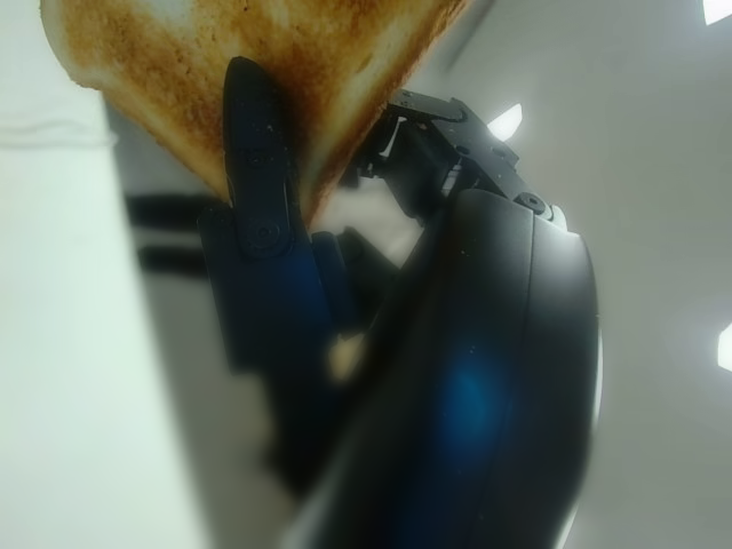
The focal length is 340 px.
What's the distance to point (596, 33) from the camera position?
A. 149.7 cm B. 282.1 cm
B

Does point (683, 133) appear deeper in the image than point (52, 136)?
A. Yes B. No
A

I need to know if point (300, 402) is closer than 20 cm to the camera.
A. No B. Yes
B

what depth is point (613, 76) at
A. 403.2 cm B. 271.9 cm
B

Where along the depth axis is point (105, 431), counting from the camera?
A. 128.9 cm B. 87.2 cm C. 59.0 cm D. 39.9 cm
D

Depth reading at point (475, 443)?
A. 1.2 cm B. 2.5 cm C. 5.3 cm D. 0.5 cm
C

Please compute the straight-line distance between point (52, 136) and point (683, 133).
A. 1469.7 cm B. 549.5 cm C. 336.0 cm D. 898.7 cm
C

